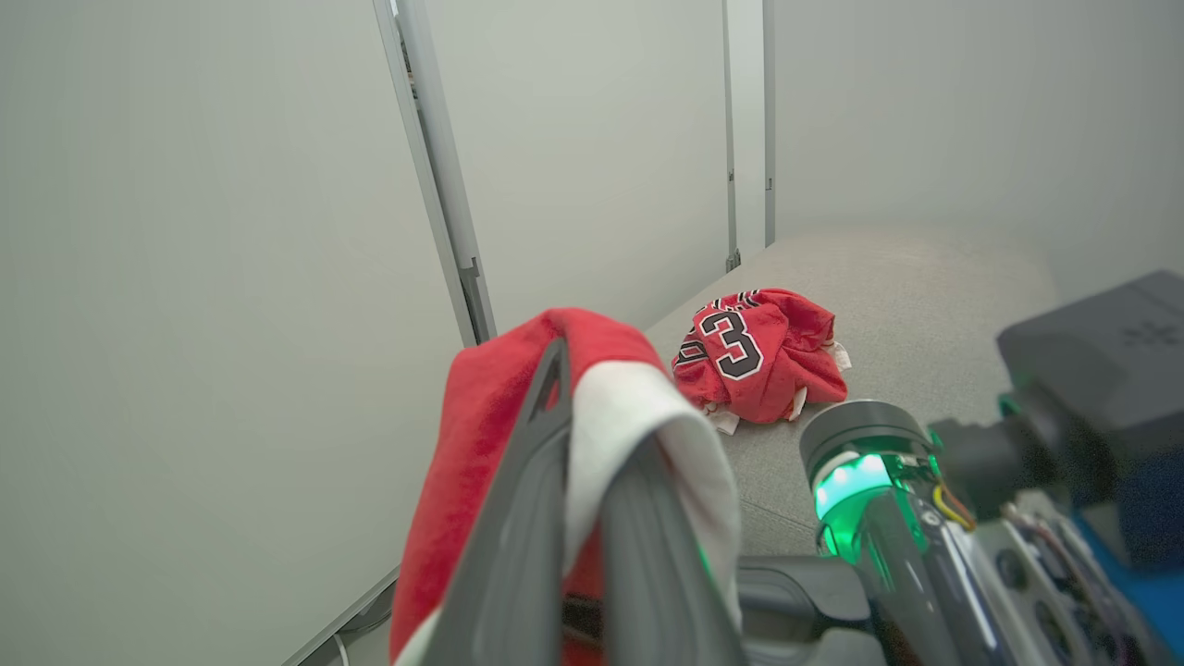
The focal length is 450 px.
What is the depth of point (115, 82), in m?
0.403
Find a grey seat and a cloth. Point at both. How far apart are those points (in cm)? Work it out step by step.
Grey seat: pixel (922, 289), depth ≈ 69.2 cm
Cloth: pixel (758, 363), depth ≈ 42.8 cm
Difference in the image plane ≈ 36.6 cm
Depth difference = 69.2 - 42.8 = 26.4 cm
Distance = √(difference in the image plane² + depth difference²) = √(36.6² + 26.4²) = 45.1 cm
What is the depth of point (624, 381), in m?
0.073
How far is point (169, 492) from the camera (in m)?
0.477
